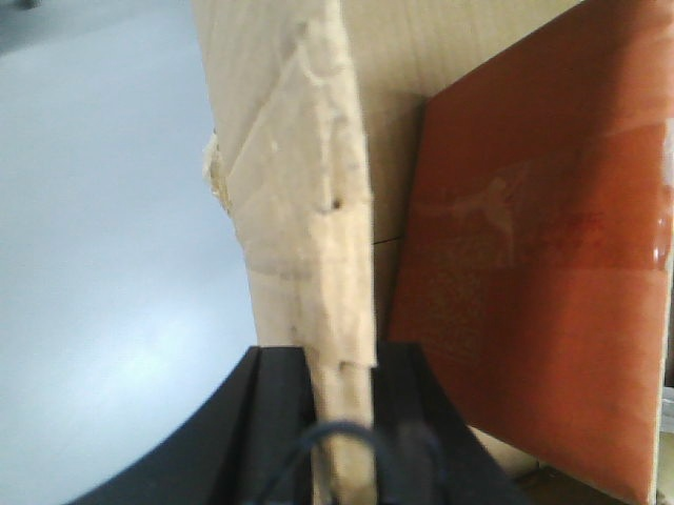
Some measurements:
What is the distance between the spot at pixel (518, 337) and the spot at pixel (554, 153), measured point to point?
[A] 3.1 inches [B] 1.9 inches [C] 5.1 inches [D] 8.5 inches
[A] 3.1 inches
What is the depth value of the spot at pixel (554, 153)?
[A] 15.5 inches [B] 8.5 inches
[B] 8.5 inches
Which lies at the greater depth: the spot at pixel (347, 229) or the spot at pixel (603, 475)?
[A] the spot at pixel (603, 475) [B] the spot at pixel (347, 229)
[A] the spot at pixel (603, 475)
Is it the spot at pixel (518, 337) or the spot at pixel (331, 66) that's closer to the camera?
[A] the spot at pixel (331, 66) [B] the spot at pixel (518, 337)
[A] the spot at pixel (331, 66)
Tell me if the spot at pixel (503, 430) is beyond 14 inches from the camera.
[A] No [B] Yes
[A] No
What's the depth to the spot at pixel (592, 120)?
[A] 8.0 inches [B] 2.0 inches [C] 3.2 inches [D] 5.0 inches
[A] 8.0 inches
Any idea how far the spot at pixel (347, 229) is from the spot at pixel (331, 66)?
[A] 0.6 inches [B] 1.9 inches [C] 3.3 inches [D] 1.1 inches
[D] 1.1 inches
